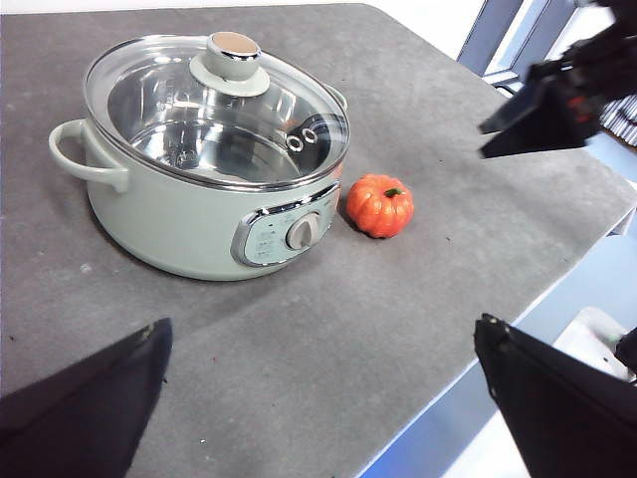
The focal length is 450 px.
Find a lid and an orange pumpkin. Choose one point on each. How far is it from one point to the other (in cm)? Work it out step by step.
Lid: at (280, 131), depth ≈ 52.2 cm
Orange pumpkin: at (379, 199), depth ≈ 53.8 cm
Difference in the image plane ≈ 14.0 cm
Depth difference = 53.8 − 52.2 = 1.6 cm
Distance = √(difference in the image plane² + depth difference²) = √(14.0² + 1.6²) = 14.1 cm
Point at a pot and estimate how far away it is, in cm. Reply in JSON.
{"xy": [169, 146], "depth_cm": 47.3}
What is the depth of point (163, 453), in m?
0.34
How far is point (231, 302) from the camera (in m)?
0.44
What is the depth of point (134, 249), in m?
0.41
